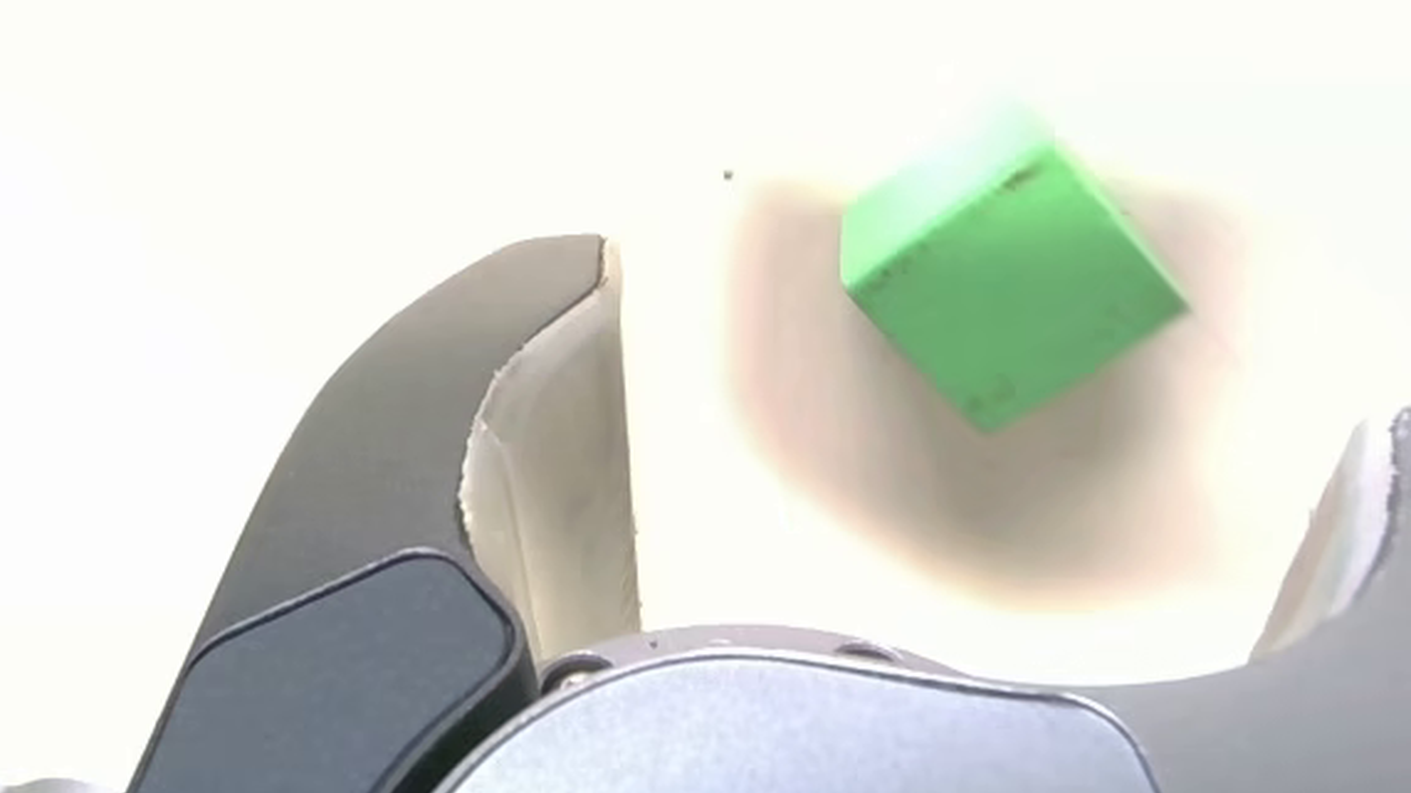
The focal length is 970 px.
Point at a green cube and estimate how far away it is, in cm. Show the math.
Position in the image: (992, 258)
Endpoints: (925, 160), (1074, 384)
Size in the image = √((1074 - 925)² + (384 - 160)²) = 269 px
Actual size ≈ 4.8 cm
Depth = focal length × actual size / size in the image = 970 × 4.8 / 269 = 17.3 cm
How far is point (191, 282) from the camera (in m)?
0.244
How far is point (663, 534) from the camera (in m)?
0.249
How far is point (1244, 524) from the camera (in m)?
0.212
